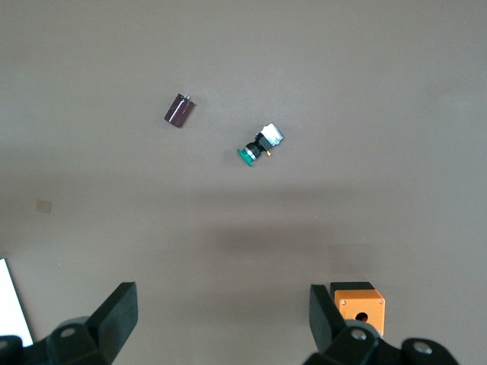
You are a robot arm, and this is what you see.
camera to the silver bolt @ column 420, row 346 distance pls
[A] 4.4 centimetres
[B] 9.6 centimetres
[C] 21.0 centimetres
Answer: [B]
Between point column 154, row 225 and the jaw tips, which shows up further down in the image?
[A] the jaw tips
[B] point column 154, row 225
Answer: [A]
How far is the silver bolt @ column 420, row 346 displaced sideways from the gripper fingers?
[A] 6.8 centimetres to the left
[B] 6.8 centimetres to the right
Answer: [B]
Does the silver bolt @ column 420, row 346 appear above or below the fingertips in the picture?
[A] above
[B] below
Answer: [B]
